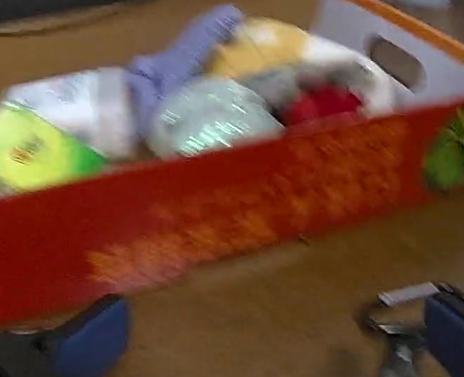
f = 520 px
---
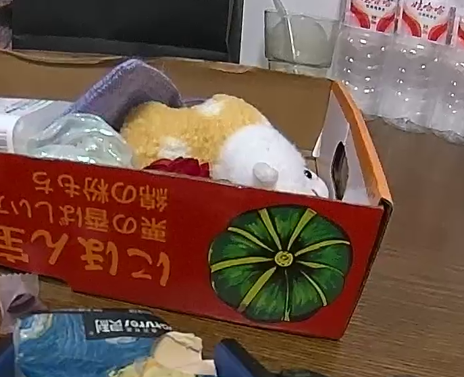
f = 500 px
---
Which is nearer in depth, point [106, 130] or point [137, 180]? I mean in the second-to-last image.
point [137, 180]

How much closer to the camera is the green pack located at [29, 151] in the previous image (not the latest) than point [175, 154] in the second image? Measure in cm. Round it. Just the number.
6

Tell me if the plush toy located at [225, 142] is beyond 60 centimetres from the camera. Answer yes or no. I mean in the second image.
no

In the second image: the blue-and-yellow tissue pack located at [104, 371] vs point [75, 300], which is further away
point [75, 300]

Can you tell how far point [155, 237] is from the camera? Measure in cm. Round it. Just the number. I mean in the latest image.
21

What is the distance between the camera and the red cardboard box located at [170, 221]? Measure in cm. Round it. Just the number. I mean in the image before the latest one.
22

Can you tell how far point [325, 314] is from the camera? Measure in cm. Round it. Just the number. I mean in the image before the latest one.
23

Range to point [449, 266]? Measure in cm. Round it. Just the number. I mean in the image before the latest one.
25

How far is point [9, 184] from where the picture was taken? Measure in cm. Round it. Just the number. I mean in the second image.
21

